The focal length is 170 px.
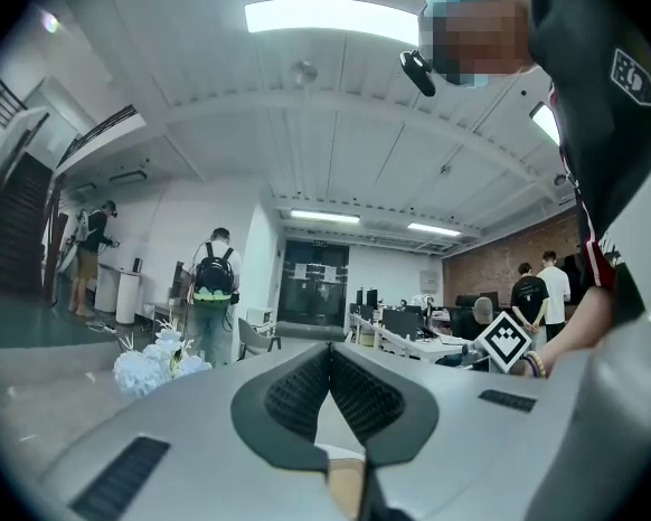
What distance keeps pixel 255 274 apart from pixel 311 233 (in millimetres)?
2389

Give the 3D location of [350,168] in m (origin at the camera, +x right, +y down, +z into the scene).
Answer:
(0.385, -1.427, 2.402)

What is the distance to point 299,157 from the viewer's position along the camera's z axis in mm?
2239

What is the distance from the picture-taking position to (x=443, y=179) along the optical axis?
89.50 inches

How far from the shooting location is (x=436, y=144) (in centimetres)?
169.6

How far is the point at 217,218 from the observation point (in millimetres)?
2349

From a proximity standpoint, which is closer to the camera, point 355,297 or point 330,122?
point 330,122

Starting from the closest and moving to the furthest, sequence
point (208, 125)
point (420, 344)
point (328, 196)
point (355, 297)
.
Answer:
point (420, 344) < point (208, 125) < point (328, 196) < point (355, 297)

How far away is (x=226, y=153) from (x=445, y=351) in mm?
3583

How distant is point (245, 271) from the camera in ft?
7.681

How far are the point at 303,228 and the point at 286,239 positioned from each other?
73.7cm

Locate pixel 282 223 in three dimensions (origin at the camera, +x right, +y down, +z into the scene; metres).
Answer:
(-1.142, -0.995, 4.354)

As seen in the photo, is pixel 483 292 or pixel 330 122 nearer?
pixel 330 122

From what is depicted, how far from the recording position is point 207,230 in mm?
2293

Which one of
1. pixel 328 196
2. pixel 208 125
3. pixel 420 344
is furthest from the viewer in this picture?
pixel 328 196

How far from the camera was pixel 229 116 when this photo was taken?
1.518 m

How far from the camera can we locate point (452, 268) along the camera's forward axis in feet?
15.086

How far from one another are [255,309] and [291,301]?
2.161m

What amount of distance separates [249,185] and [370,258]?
3.659 m

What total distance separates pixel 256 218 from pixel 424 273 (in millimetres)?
4869

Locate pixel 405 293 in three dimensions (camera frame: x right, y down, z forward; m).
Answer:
(2.364, 0.980, 4.668)

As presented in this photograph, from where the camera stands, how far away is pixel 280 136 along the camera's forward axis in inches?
74.42

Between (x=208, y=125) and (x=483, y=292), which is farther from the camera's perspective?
(x=483, y=292)
